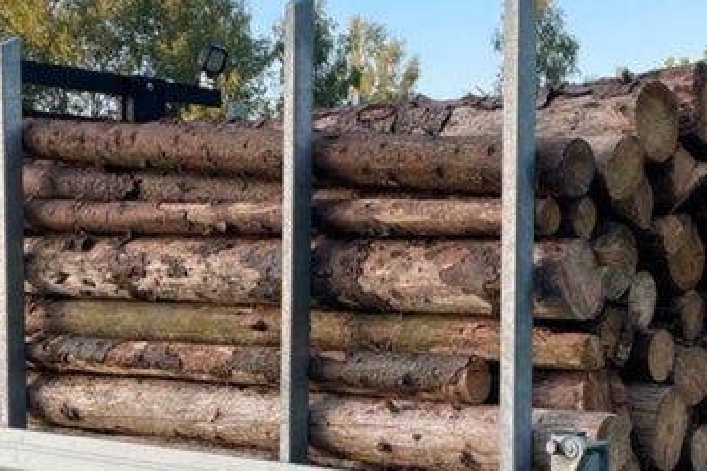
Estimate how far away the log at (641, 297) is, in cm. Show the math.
Opposite edges: (644, 270), (637, 331)
True size ≈ 17.9 cm
Apparent size = √((644 - 637)² + (331 - 270)²) = 61 px
Focal length ≈ 1290 px
Distance from the camera = focal length × true size / apparent size = 1290 × 17.9 / 61 = 378.5 cm
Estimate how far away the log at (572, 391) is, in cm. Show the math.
Opposite edges: (532, 391), (611, 391)
True size ≈ 21.8 cm
Apparent size = 611 - 532 = 79 px
Distance from the camera = focal length × true size / apparent size = 1290 × 21.8 / 79 = 356.0 cm
